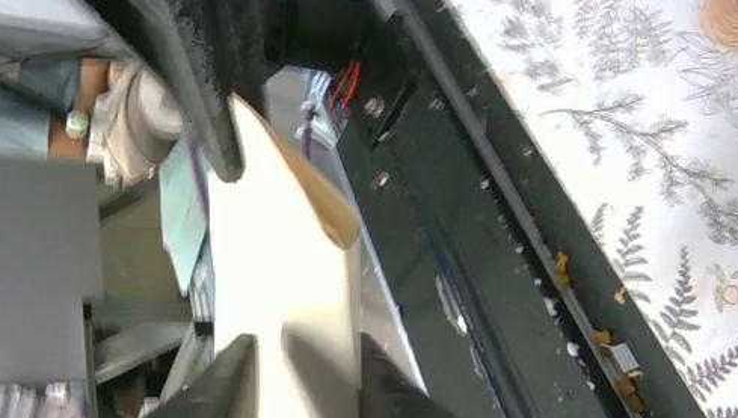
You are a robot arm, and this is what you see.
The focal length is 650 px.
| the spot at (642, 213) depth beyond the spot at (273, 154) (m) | 0.177 |
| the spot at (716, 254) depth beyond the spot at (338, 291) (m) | 0.165 |
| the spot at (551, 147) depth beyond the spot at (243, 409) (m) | 0.249 |
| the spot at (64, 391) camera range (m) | 2.028 |
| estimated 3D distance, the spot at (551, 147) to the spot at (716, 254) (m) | 0.106 |
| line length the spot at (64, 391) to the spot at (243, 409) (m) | 2.230 |
